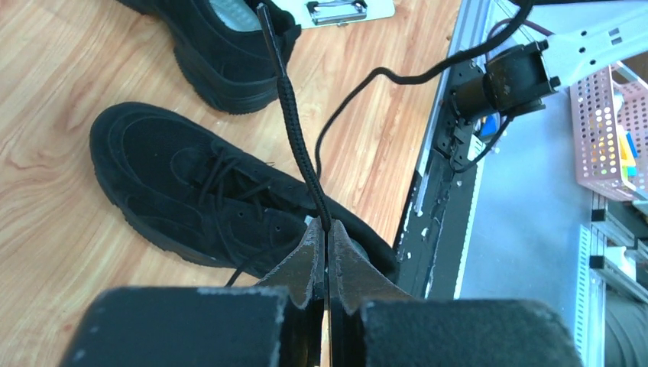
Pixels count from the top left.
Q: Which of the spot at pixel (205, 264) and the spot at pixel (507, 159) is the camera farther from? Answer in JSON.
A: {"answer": "spot at pixel (507, 159)"}
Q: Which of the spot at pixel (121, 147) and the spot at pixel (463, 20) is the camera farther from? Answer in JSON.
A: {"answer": "spot at pixel (463, 20)"}
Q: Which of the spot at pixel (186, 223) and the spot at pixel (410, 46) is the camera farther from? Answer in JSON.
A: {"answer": "spot at pixel (410, 46)"}
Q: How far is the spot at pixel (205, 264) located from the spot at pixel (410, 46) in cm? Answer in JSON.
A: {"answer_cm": 43.0}
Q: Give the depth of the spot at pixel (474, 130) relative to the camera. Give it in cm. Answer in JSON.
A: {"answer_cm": 55.8}
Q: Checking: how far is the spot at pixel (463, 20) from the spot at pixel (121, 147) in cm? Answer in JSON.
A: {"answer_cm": 59.8}
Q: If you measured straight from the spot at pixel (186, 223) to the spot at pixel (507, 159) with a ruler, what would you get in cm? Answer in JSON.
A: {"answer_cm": 56.0}
